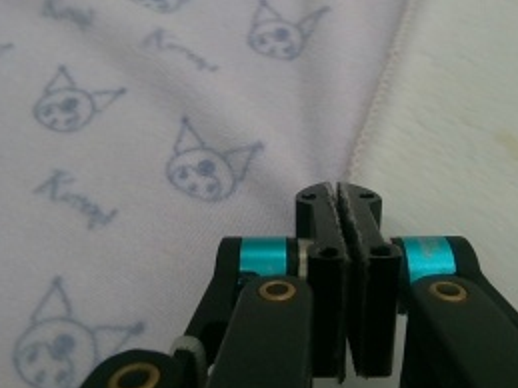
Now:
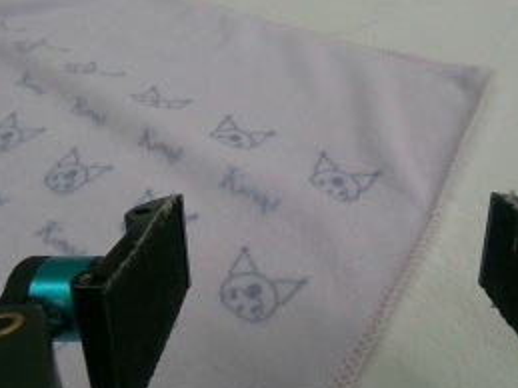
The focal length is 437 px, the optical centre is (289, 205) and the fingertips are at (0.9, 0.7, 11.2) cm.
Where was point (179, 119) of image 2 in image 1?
out of view
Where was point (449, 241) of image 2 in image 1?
[418, 100]
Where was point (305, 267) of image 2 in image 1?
[255, 132]
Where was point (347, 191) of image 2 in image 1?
[291, 45]
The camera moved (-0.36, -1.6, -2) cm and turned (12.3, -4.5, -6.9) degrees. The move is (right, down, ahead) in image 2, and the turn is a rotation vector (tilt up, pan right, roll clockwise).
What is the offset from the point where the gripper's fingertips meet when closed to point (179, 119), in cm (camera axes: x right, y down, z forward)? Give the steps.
In image 1: out of view, so can't triangulate
Depth ~ 21.7 cm
Right of the camera = (x - centre x) * depth / focal length = (179 - 289) * 21.7 / 437 = -5.5 cm
Down from the camera = (y - centre y) * depth / focal length = (119 - 205) * 21.7 / 437 = -4.3 cm
Offset = (right, down, depth) - fingertips = (-5.5, -4.3, 21.7) - (0.9, 0.7, 11.2) = (-6.4, -5.0, 10.5) cm
Between the fingers? no
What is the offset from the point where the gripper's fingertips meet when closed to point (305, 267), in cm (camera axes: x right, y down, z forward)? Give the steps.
In image 1: (255, 132)
Lens distortion: small
With the camera's turn undone = (255, 132) rotated by (-12.3, 4.5, 6.9) degrees = (293, 225)
Disparity in y = 225 - 267 = -42 px
Pixels from centre = 225 - 205 = 20 px
Depth = (focal length * move down - pixels from centre * move ahead) / disparity = (437 * (-1.6) - 20 * (-2)) / (-42) = (-699.2 - (-40)) / (-42) = -659.2 / (-42) = 15.7 cm
Right of the camera = (x - centre x) * depth / focal length = (305 - 289) * 15.7 / 437 = 0.6 cm
Down from the camera = (y - centre y) * depth / focal length = (267 - 205) * 15.7 / 437 = 2.2 cm
Offset = (right, down, depth) - fingertips = (0.6, 2.2, 15.7) - (0.9, 0.7, 11.2) = (-0.3, 1.5, 4.5) cm
Between the fingers? no
